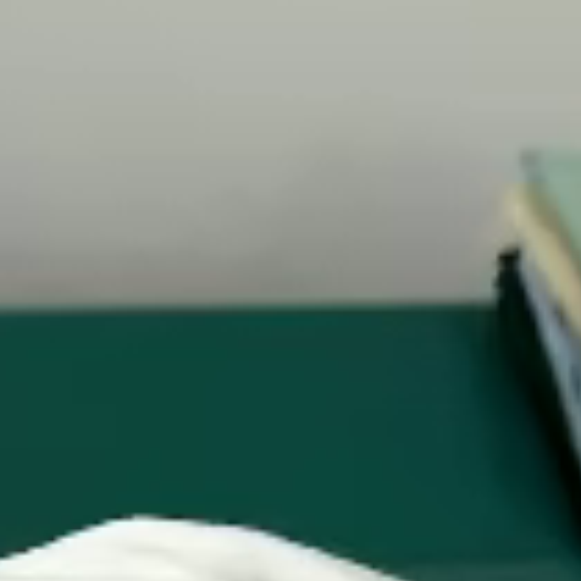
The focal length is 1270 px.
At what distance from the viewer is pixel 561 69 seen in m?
0.80

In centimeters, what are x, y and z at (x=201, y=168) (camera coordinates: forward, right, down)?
(79.9, -5.5, -7.5)

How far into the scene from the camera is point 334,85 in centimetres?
78.0

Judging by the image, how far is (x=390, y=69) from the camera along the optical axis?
2.562 feet

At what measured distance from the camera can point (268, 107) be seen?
0.78 meters

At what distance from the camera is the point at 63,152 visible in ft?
2.54

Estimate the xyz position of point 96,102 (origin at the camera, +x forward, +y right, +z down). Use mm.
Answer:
(760, -113, -109)

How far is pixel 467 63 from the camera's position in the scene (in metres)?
0.79

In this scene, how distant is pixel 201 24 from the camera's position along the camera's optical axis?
0.74m

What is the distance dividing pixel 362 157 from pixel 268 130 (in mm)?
65

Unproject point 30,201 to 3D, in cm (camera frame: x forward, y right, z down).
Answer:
(79.2, -16.0, -5.4)

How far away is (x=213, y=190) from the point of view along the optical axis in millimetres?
810

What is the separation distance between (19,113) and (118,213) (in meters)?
0.09

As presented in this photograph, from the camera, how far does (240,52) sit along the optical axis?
75.7 centimetres
